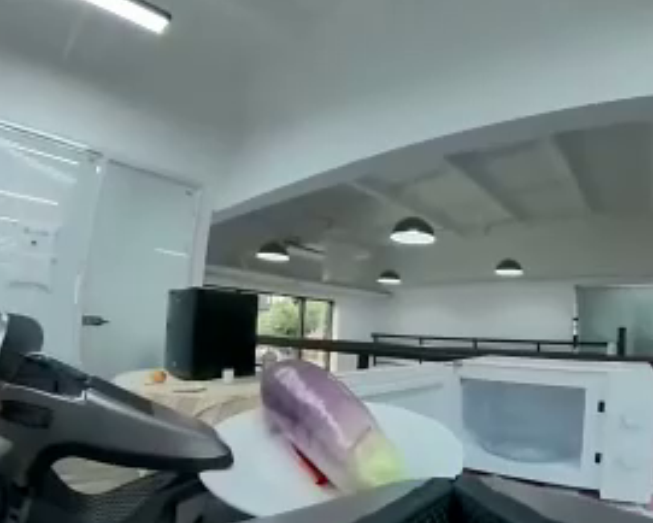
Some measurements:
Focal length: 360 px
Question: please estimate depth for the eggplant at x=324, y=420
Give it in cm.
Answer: Depth: 19.0 cm.

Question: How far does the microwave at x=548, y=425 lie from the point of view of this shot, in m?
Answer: Close to 0.588 m.

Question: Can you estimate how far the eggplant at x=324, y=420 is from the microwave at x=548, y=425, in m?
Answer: approx 0.637 m

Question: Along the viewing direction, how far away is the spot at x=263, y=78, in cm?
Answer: Maybe 371.5 cm.

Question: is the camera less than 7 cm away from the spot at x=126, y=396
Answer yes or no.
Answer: no

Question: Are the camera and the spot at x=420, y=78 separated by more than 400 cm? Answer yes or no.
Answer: no

